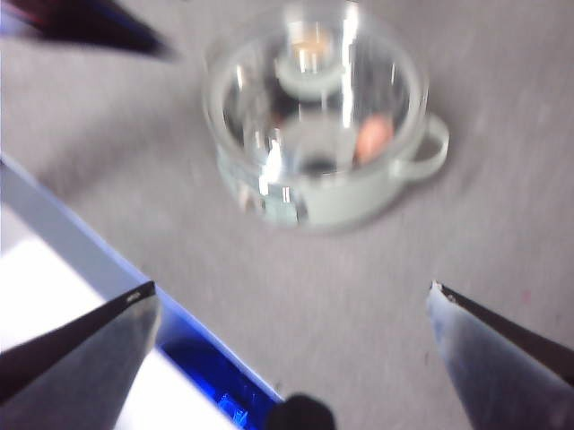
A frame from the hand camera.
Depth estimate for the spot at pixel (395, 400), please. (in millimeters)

421mm

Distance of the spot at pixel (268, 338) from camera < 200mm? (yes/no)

no

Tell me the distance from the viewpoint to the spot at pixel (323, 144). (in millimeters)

549mm

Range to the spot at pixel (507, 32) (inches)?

24in

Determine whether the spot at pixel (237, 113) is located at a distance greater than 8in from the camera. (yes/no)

yes

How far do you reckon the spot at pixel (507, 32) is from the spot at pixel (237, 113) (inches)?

17in

